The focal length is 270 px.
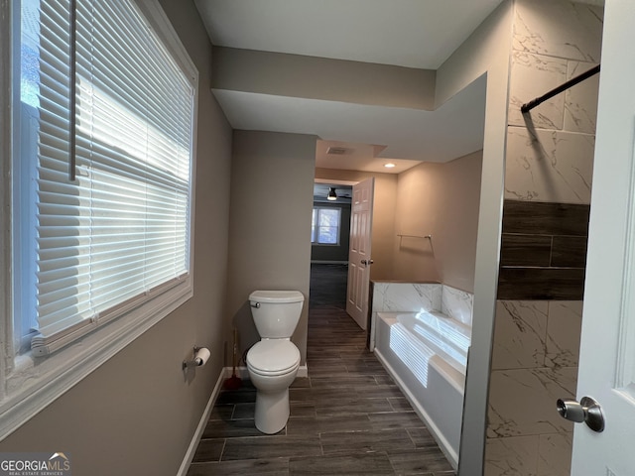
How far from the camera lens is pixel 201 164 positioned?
5.01ft

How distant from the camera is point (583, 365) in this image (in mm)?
653

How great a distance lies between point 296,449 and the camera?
1.61 m

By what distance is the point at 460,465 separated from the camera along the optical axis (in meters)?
1.37

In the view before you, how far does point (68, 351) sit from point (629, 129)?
1.31 metres

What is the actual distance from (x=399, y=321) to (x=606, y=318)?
7.47 ft

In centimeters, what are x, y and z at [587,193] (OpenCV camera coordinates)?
(125, -20, 124)

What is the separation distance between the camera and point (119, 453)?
836 mm

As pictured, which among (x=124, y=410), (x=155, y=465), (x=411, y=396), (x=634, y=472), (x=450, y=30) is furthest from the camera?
(x=411, y=396)

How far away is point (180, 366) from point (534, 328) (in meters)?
1.68

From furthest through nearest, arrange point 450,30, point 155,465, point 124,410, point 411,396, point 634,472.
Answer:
point 411,396, point 450,30, point 155,465, point 124,410, point 634,472

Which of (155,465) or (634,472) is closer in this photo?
(634,472)

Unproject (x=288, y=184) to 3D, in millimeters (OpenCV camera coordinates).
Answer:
(-257, -465, 2350)

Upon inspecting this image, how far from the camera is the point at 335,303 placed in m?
4.84

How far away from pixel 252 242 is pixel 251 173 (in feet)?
1.97

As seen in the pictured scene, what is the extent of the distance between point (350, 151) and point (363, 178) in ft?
3.68

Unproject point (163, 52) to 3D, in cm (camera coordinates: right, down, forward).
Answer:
(-58, -70, 101)

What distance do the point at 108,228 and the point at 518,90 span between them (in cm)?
164

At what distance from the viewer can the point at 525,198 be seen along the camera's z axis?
1.20 meters

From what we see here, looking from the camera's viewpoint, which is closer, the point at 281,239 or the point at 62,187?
the point at 62,187

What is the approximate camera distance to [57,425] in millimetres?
591

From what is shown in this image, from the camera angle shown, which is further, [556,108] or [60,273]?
[556,108]

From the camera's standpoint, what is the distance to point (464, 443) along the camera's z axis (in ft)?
4.42
